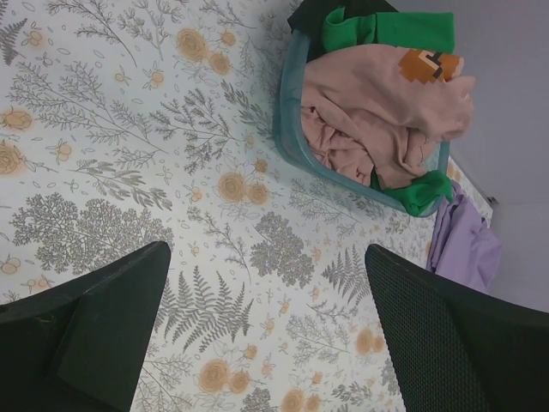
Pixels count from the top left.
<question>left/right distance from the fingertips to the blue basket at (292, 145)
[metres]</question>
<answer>Right: 0.030m.</answer>
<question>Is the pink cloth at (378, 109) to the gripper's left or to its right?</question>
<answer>Right.</answer>
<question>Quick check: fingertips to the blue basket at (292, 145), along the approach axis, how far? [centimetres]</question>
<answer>23.3cm.</answer>
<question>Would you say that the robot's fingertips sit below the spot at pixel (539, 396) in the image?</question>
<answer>No.</answer>
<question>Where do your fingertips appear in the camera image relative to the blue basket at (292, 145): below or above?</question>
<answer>Below.</answer>
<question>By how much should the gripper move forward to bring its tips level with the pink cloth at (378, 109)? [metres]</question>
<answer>0.316m.</answer>
